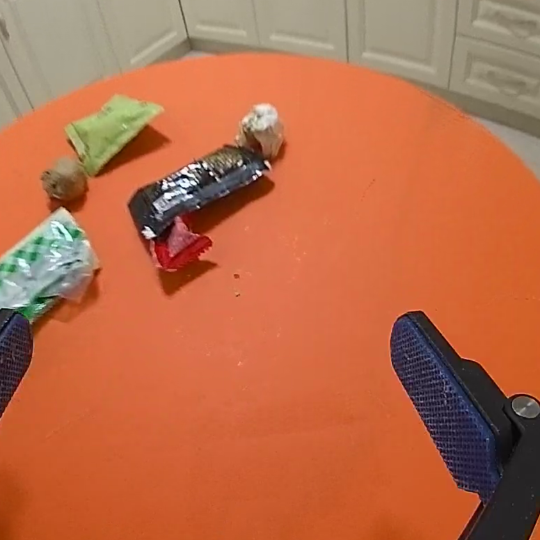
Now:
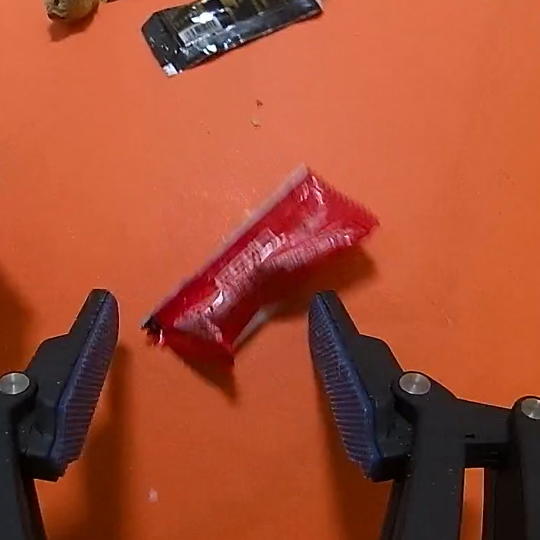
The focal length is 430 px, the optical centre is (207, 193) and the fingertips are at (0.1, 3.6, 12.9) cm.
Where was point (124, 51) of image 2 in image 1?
[117, 229]
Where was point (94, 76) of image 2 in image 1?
[99, 256]
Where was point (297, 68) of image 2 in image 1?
[260, 236]
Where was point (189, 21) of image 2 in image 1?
[162, 192]
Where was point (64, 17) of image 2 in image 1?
[62, 199]
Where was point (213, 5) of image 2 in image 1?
[183, 178]
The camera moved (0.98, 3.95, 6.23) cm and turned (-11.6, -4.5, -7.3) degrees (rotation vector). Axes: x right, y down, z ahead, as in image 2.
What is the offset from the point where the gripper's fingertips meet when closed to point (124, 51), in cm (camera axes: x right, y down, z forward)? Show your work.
In image 1: (117, 229)
Lens distortion: too large to triangulate
Depth by eye: about 22.0 cm
Right of the camera: about -4.5 cm
Down from the camera: about -7.6 cm
From the fingertips = (right, down, depth) - fingertips = (-4.5, -7.6, 22.0) - (0.1, 3.6, 12.9) = (-4.6, -11.2, 9.1) cm
Would the fingertips close on that exact spot? no
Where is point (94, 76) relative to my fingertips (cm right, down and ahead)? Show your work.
In image 1: (99, 256)
Lens distortion: too large to triangulate
Depth by eye: about 21.2 cm
Right of the camera: about -5.9 cm
Down from the camera: about -6.1 cm
From the fingertips = (right, down, depth) - fingertips = (-5.9, -6.1, 21.2) - (0.1, 3.6, 12.9) = (-6.0, -9.7, 8.3) cm
Would the fingertips close on that exact spot? no
